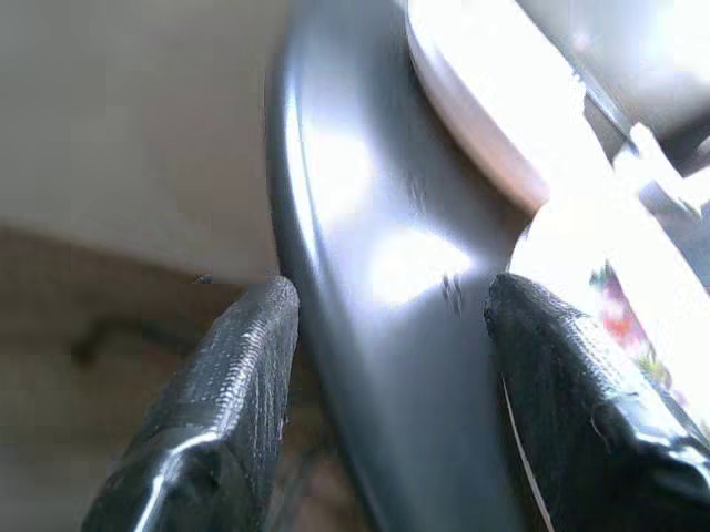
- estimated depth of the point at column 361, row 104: 22.0 cm
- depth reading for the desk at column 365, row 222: 17.8 cm
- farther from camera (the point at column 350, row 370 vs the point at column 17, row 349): the point at column 17, row 349
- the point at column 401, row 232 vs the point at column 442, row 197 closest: the point at column 401, row 232
